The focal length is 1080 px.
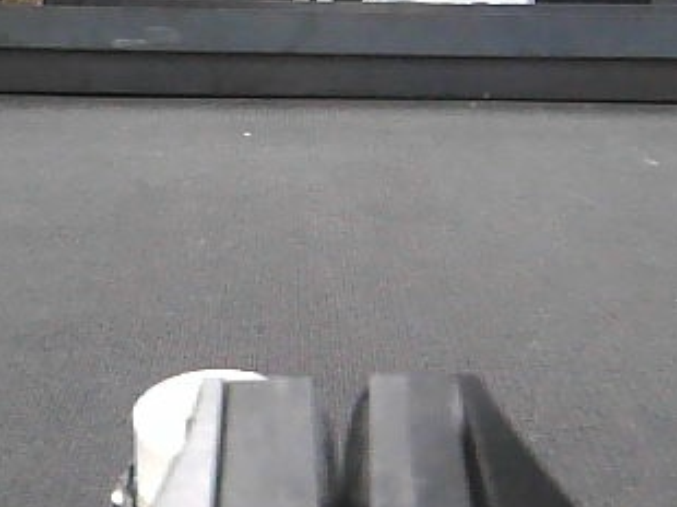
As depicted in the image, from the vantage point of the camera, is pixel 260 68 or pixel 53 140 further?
pixel 260 68

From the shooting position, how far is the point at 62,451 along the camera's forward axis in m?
0.426

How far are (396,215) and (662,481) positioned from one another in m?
0.294

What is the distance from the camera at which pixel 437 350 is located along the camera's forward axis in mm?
512

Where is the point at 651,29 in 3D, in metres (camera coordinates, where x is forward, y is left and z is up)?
(0.937, -0.275, 0.196)

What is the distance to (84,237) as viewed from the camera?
2.082ft

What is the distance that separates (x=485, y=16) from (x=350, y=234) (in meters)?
0.369

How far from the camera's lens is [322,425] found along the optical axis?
0.104 meters

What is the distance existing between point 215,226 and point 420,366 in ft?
0.662

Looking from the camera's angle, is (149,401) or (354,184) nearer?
(149,401)

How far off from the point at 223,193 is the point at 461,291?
201 mm

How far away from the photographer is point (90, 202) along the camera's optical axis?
0.689 meters

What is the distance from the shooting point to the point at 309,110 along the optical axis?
0.897m

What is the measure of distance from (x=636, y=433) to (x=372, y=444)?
37.5 cm

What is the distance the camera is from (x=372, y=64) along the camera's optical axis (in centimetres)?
92.9

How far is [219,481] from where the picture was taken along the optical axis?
9.6 centimetres

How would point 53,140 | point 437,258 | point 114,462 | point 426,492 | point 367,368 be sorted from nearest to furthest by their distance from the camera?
point 426,492 → point 114,462 → point 367,368 → point 437,258 → point 53,140

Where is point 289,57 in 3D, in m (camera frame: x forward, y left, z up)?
(0.925, 0.043, 0.169)

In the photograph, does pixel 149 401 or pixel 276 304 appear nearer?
pixel 149 401

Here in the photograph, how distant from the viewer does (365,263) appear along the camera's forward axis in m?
0.605

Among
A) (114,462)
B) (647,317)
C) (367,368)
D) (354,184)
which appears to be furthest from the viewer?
(354,184)

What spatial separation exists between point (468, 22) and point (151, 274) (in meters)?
0.451

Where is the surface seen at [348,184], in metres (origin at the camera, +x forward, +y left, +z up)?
(0.728, -0.006, 0.047)
